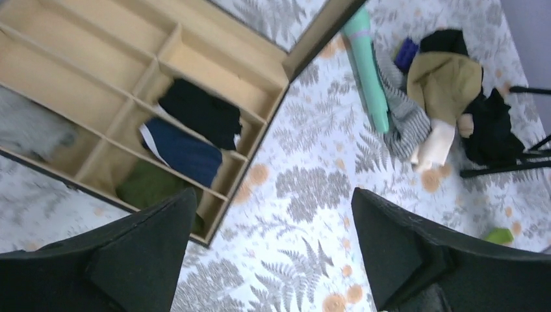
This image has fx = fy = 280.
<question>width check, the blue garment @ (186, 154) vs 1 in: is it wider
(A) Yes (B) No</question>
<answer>(A) Yes</answer>
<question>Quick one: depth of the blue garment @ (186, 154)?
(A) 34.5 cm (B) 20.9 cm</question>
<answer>(A) 34.5 cm</answer>
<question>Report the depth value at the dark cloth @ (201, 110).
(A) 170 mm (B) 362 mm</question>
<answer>(B) 362 mm</answer>
